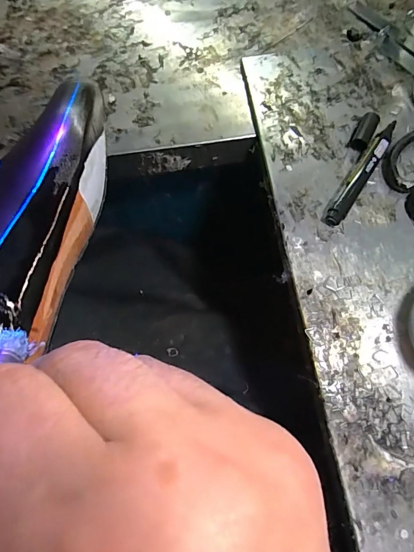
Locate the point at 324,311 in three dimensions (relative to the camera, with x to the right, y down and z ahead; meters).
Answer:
(0.102, 0.030, 0.309)

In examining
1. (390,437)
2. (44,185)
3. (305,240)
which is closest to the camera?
(44,185)

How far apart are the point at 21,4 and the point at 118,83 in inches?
6.63

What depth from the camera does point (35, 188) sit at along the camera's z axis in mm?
195

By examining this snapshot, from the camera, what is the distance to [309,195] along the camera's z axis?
0.341 meters

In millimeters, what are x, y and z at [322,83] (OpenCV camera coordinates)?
(121, -202, 381)

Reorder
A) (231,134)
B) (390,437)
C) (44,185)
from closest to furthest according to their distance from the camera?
1. (44,185)
2. (390,437)
3. (231,134)

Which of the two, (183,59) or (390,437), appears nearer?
(390,437)

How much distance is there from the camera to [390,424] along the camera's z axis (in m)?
0.281

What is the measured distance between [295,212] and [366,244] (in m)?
0.071

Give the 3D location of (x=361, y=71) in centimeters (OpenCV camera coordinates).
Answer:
(16.4, -21.7, 38.5)

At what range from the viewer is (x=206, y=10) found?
42.4 centimetres

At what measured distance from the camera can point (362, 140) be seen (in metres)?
0.344

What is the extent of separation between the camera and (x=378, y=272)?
319 mm

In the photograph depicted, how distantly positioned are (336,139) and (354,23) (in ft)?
0.552

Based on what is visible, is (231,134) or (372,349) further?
(231,134)

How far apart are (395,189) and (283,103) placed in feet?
0.467

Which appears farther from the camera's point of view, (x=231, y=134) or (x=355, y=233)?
(x=231, y=134)

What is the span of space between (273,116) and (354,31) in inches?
5.96

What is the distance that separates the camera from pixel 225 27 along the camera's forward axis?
414 millimetres

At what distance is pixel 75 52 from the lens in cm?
40.4

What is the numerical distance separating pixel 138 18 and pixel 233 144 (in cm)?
19.5

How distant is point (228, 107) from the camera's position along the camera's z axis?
15.09 inches
